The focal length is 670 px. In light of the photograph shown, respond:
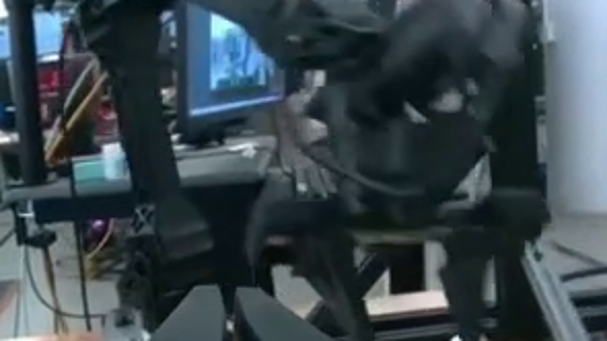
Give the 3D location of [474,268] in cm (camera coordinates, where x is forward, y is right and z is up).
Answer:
(45.0, 10.5, -6.3)

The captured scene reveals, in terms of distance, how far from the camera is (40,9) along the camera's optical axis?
1.135 m

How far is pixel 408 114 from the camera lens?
458 millimetres

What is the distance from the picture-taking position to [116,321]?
72.6 centimetres

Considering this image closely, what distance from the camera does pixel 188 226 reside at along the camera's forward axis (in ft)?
2.170

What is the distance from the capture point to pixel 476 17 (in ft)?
1.485

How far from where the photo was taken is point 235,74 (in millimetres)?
1205

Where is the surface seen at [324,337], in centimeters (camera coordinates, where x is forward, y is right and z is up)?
(8.5, 0.2, -2.1)

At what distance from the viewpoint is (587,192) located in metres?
4.289

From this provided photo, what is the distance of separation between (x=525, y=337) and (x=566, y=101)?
3837 mm

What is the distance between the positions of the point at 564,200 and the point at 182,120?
3.805 metres

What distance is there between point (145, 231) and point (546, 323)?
1.309 feet

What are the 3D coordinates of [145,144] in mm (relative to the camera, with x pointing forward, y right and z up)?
(645, -157, 26)

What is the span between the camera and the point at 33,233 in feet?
3.782

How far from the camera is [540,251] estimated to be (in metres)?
0.700

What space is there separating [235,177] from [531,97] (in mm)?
552

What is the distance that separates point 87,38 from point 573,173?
409.1 centimetres

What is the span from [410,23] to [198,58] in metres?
0.623
